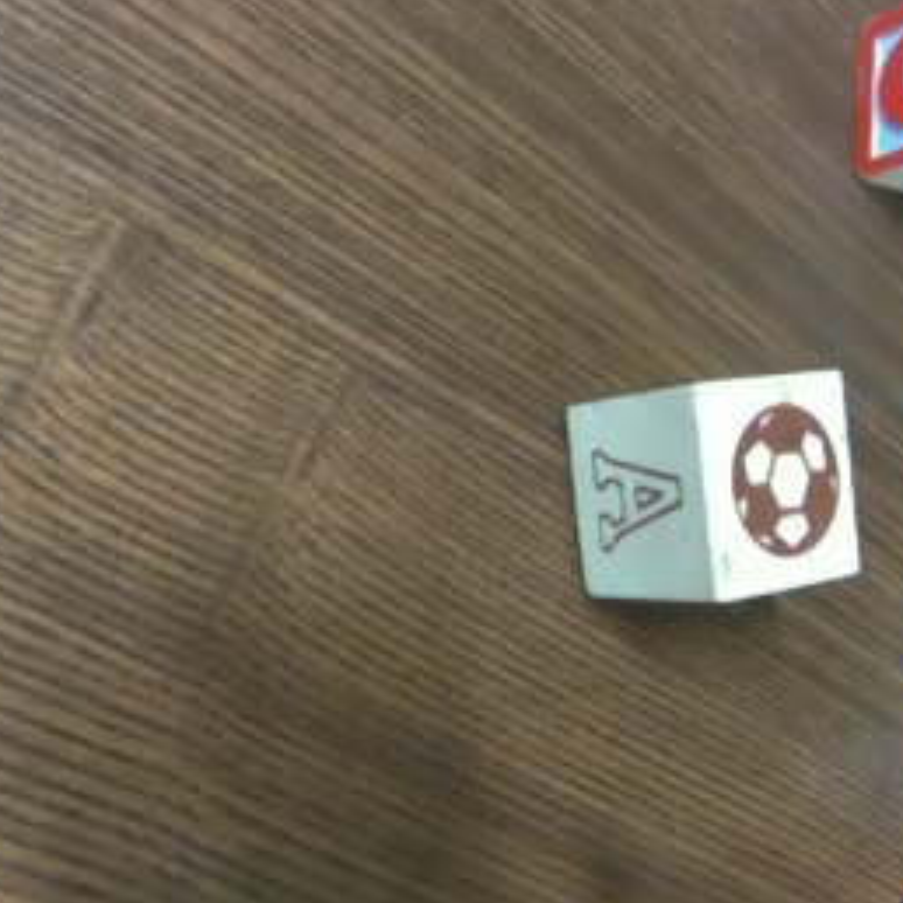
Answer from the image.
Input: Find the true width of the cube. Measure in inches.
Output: That'd be about 1.6 inches.
